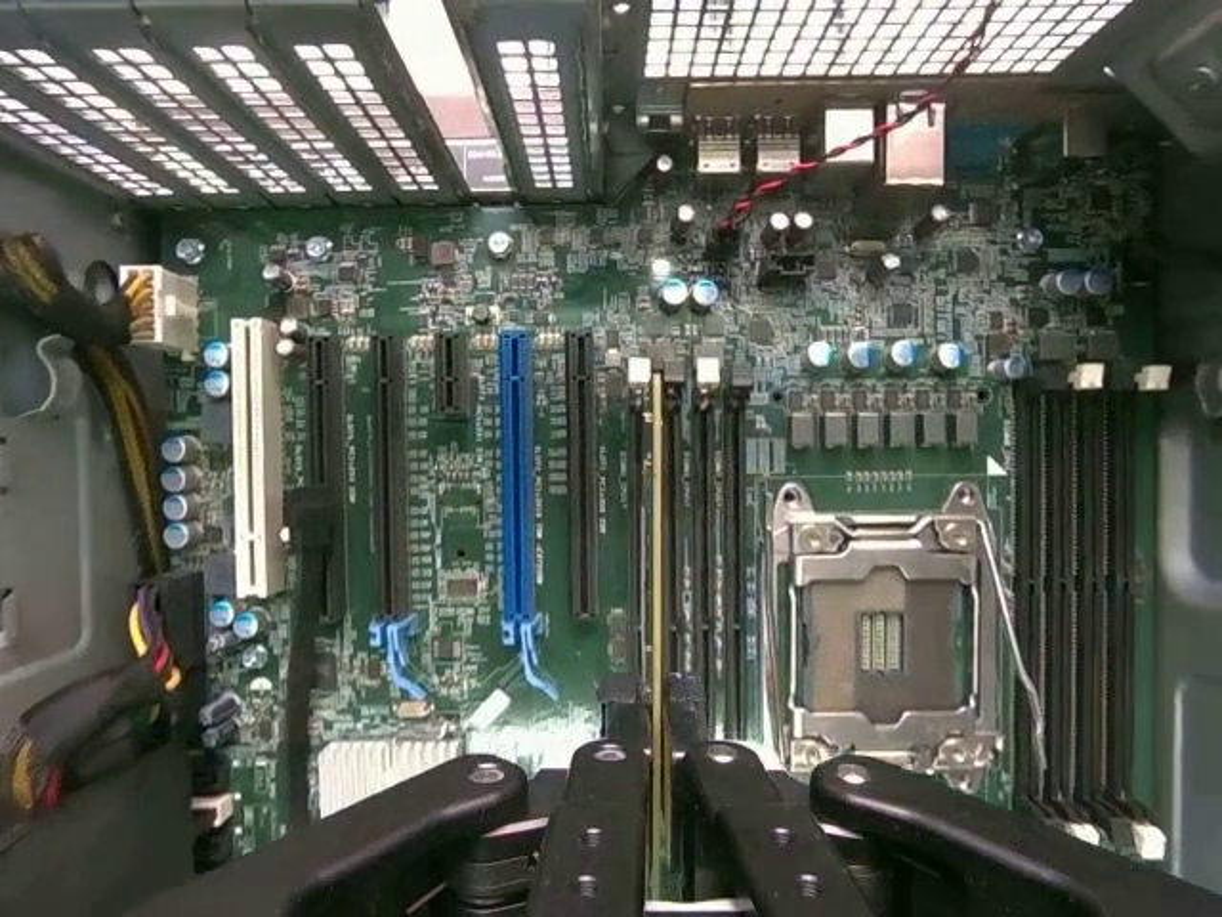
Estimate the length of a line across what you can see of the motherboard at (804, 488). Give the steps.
Physical span ≈ 31.9 cm
Endpoints: (171, 509), (1152, 477)
Span in the image = sqrt((1152 - 171)^2 + (509 - 477)^2) = 982 px
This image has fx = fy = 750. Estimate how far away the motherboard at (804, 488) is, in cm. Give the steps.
Depth = focal length * physical span / span in the image = 750 * 31.9 / 982 = 24.4 cm
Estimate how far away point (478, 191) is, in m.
0.233
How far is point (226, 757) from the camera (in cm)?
24.7
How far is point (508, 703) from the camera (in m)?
0.246
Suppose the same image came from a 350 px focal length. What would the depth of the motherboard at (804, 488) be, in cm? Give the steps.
Depth = focal length * physical span / span in the image = 350 * 31.9 / 982 = 11.4 cm
